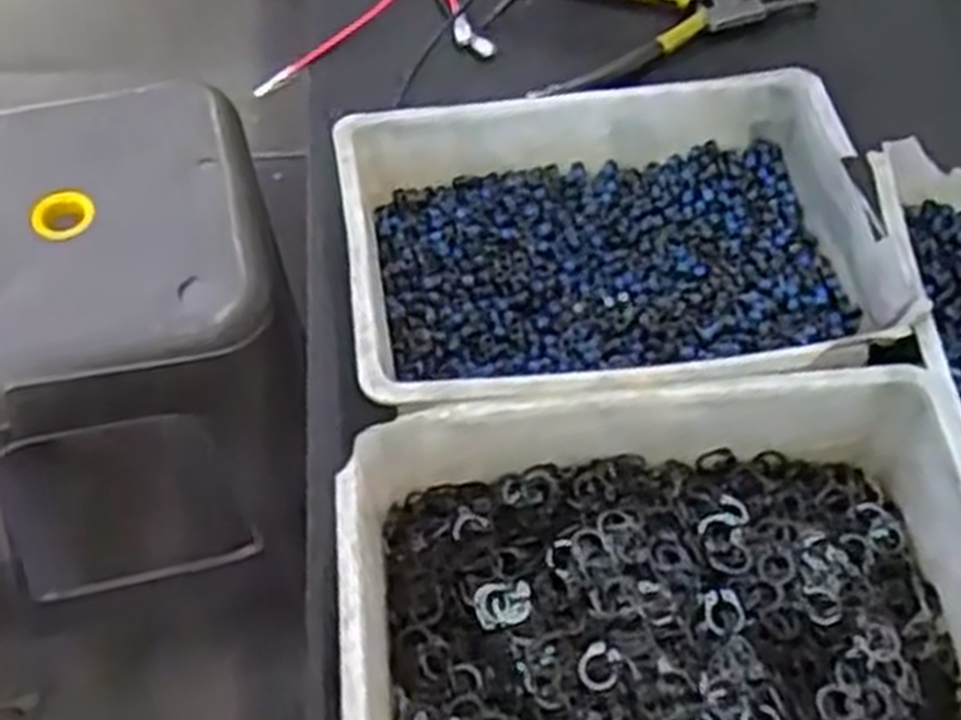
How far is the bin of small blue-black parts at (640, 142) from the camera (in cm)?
45.7
